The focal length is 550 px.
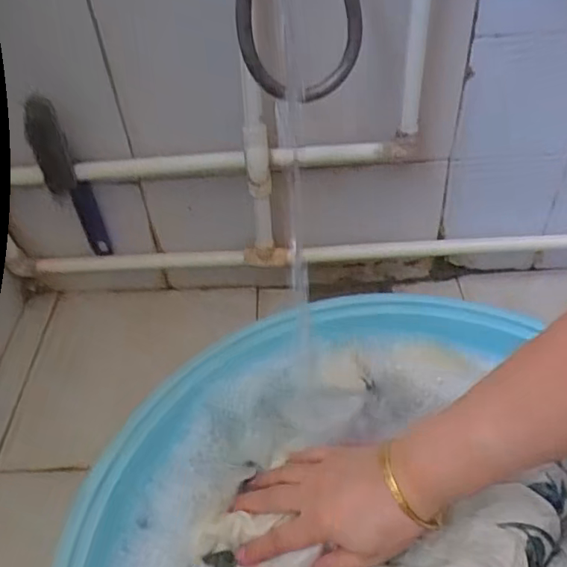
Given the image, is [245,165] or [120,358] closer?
[245,165]

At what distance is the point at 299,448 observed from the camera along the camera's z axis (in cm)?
50.9

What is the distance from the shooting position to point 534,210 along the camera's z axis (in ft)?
2.464

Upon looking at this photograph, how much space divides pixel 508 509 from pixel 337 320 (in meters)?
0.231

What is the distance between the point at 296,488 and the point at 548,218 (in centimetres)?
53.2

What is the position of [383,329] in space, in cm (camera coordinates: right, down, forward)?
(10.3, 4.7, 56.4)

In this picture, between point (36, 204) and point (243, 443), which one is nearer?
point (243, 443)

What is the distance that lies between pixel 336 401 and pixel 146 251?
0.385 metres

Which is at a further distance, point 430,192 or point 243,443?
point 430,192

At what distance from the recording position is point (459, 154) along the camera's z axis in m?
0.697

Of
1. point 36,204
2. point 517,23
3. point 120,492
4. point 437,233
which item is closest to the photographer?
point 120,492

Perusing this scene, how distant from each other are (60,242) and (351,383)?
0.454 m

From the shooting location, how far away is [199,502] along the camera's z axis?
467mm

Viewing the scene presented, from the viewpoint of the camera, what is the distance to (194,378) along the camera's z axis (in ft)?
1.721

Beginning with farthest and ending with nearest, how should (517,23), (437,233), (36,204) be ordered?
(437,233) > (36,204) > (517,23)

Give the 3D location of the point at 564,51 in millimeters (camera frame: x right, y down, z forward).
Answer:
(312, -258, 609)

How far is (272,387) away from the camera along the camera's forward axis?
0.538 metres

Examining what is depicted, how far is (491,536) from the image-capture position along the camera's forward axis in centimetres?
39.9

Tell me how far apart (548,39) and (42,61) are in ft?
1.822

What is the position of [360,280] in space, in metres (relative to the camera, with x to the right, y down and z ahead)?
(0.116, -0.004, 0.824)

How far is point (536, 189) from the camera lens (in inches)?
28.85

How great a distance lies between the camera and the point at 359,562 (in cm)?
41.0

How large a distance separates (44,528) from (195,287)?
0.374m
